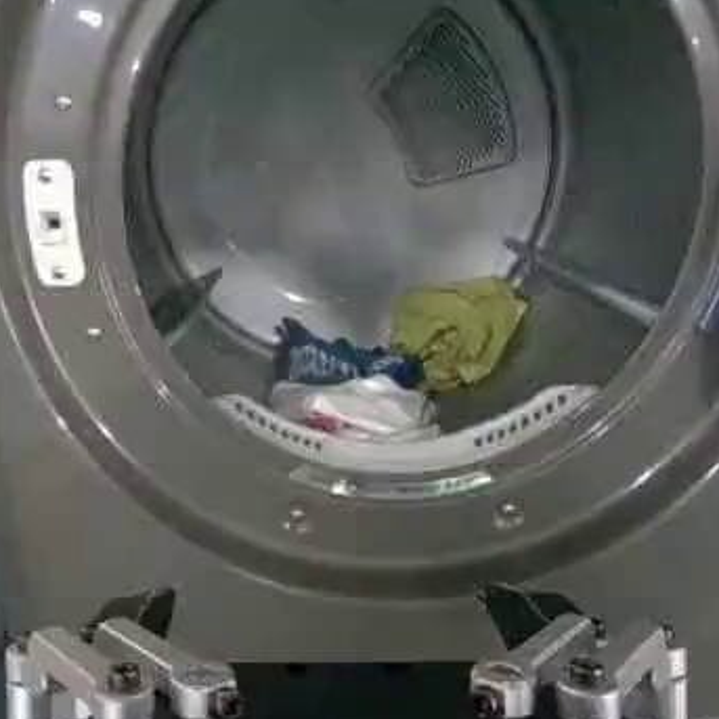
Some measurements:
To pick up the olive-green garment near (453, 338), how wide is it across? 3.3 centimetres
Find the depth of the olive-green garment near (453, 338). 18.3 centimetres
